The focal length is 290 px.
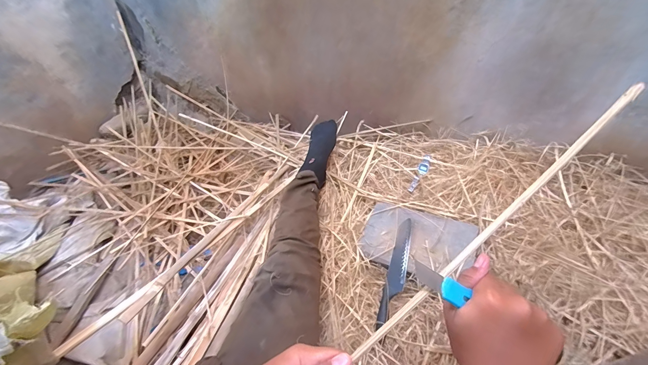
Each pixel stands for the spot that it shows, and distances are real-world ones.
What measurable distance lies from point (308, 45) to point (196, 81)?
63.9 centimetres

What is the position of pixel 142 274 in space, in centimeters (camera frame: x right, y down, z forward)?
(-52.4, 26.7, 84.6)

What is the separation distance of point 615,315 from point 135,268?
1.211 meters

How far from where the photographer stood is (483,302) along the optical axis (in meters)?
0.267

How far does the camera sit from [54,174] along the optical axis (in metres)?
1.100

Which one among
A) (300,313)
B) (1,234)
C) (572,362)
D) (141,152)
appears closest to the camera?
(300,313)

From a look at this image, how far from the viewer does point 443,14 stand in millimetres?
775

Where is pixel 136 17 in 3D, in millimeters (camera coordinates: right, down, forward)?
(-771, -678, 1205)

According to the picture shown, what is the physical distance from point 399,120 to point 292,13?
50.5cm

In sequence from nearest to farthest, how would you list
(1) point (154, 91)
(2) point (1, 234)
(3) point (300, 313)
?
(3) point (300, 313)
(2) point (1, 234)
(1) point (154, 91)

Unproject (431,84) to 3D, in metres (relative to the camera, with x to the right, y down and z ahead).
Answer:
(0.341, -0.311, 0.933)

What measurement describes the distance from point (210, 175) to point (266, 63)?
0.490 meters

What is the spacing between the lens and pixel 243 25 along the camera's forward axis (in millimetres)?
1062

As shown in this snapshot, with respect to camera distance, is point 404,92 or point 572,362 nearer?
point 572,362

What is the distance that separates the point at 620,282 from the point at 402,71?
769mm

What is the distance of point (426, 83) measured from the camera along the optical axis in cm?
93.5

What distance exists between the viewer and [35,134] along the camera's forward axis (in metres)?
1.025

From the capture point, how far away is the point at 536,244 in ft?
2.486

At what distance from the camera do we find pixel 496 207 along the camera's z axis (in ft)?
2.697

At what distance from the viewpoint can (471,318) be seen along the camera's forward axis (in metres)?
0.272

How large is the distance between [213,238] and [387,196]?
515 millimetres

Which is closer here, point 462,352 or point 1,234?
point 462,352

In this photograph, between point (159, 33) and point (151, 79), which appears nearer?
point (159, 33)
